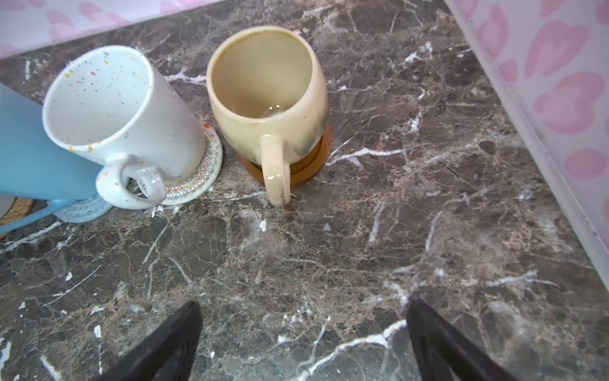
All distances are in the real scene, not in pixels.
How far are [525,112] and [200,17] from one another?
19.10 inches

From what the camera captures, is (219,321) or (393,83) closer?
(219,321)

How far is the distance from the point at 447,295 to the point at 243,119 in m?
0.227

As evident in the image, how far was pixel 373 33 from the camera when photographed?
0.952ft

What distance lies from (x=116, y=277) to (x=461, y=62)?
1.513ft

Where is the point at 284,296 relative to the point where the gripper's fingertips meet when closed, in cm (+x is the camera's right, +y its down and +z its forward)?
(-1.6, 4.6, 11.3)

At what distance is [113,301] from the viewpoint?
0.220 meters

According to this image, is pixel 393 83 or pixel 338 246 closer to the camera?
pixel 338 246

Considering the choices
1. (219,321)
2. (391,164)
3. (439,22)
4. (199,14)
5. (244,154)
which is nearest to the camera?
(244,154)

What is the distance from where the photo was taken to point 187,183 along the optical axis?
0.798 feet

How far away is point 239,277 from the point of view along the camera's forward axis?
0.216 metres

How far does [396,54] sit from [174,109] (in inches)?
10.60

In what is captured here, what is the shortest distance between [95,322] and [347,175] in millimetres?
295

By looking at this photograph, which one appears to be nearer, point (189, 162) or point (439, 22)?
point (189, 162)

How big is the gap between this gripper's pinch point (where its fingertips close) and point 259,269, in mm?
131

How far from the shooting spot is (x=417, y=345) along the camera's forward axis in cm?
8.5

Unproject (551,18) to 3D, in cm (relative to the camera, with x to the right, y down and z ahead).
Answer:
(28.8, -18.6, 24.7)

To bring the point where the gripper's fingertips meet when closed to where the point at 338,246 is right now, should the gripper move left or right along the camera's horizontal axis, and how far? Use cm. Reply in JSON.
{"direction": "right", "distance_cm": 3.8}

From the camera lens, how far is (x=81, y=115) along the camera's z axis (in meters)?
0.189

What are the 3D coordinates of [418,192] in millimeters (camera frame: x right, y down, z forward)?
(122, 2, 225)

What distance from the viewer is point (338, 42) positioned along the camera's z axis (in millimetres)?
290

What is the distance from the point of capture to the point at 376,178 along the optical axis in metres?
0.232

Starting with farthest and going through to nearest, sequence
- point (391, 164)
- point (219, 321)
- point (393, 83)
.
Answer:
1. point (393, 83)
2. point (391, 164)
3. point (219, 321)

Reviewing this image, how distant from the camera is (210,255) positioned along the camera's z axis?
22.4cm

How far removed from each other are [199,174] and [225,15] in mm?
246

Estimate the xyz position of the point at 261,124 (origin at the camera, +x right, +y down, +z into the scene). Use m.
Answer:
(-0.029, -0.044, 0.153)

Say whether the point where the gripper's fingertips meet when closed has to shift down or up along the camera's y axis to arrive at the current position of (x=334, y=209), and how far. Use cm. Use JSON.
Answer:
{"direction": "up", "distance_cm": 3.2}
